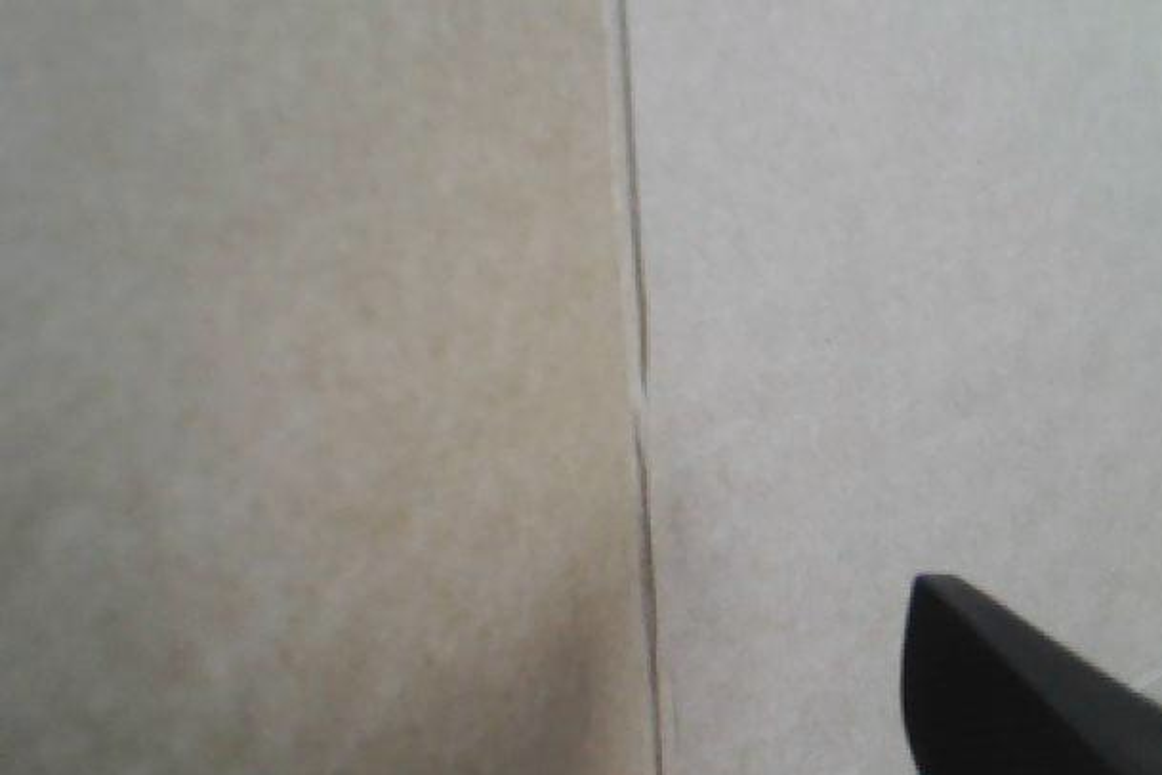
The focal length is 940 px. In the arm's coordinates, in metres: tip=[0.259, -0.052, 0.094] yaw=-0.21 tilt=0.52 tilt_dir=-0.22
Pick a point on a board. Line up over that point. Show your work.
Board: at (916, 289)
Spot straight below the gripper: (532, 575)
Error right in the picture: about 0.079 m
Error up in the picture: about 0.031 m
Picture right, in the arm's axes = (cos(yaw), sin(yaw)) = (cos(-0.21), sin(-0.21)) = (0.978, -0.208)
Picture up, in the arm's axes = (-sin(yaw), cos(yaw)) = (0.208, 0.978)
Move = error right * picture right + error up * picture up = 0.079 * (0.978, -0.208) + 0.031 * (0.208, 0.978) = (0.084, 0.014) m
Goal = tip + move = (0.259, -0.052) + (0.084, 0.014) = (0.343, -0.038) m
Length of the move = sqrt(0.084^2 + 0.014^2) = 0.085 m
Already lined up (within 0.02 m)? 0.085 >= 0.02, so no
